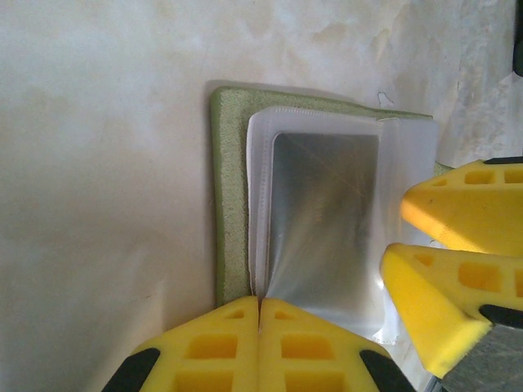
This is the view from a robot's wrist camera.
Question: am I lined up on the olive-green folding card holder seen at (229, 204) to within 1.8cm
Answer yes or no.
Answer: No.

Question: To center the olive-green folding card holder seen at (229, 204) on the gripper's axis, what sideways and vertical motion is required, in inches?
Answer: left by 0.3; up by 1.3

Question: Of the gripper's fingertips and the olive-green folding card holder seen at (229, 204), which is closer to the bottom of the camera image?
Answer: The gripper's fingertips.

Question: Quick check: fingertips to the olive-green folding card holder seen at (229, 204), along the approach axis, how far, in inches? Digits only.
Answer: 0.3

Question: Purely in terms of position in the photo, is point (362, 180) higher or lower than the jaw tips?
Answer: Higher.

